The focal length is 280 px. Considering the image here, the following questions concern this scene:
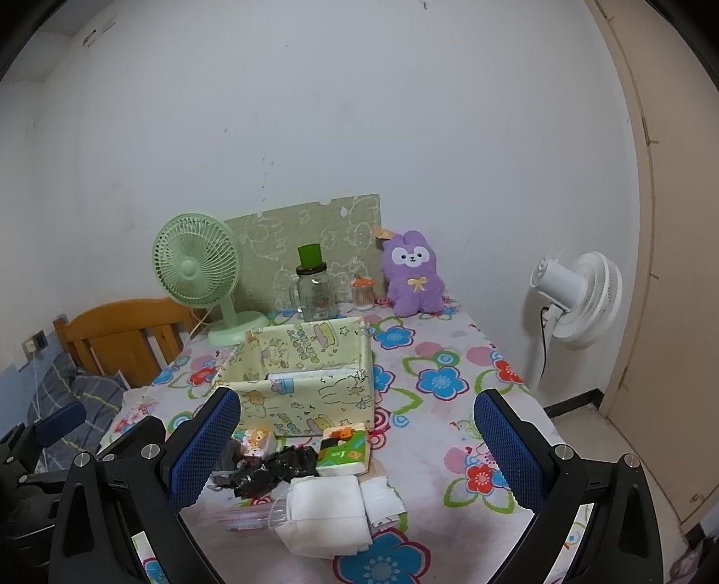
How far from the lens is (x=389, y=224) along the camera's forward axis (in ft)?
2.375

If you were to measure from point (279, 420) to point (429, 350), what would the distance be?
0.291m

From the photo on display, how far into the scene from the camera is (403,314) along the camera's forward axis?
636mm

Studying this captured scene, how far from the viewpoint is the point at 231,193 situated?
2.224 feet

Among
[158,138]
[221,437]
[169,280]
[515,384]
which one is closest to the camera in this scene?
[221,437]

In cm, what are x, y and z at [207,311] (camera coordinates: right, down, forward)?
(-46.5, 5.6, 77.8)

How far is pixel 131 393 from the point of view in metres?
0.600

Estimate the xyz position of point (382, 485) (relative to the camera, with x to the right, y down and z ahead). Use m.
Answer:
(0.023, 0.192, 0.234)

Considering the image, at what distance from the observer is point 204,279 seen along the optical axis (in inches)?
20.65

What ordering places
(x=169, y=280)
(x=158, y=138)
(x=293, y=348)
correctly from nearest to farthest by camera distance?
(x=293, y=348) < (x=169, y=280) < (x=158, y=138)

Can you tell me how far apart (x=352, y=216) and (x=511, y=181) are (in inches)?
18.58

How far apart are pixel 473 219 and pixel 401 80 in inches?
17.05

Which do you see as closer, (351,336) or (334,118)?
(351,336)

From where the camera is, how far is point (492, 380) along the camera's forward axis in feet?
1.248

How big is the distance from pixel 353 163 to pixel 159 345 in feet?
2.763

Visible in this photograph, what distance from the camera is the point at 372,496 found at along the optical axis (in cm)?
22.2

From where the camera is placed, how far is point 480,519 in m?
0.184

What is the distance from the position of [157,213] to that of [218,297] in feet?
1.337

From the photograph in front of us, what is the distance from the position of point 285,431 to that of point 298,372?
0.138m

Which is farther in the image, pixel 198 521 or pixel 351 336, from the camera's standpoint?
pixel 351 336

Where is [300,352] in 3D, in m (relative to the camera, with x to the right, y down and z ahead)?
(-0.094, 0.097, 0.442)

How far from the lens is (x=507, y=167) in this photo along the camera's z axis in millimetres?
671

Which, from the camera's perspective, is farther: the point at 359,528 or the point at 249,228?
the point at 249,228
